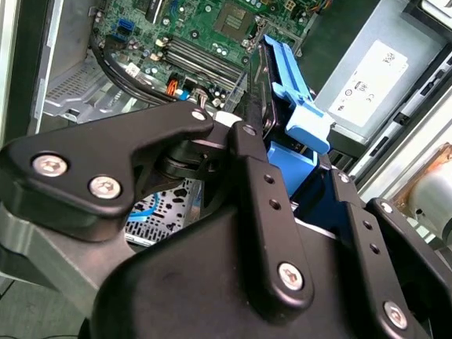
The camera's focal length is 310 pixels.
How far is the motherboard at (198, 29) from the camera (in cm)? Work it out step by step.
Physical span ~ 27.5 cm
Edges: (96, 29), (308, 29)
Span in the image = 308 - 96 = 212 px
Depth = focal length * physical span / span in the image = 310 * 27.5 / 212 = 40.2 cm
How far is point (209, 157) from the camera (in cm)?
10.8
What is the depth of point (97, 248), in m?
0.066
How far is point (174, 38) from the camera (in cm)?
40.4
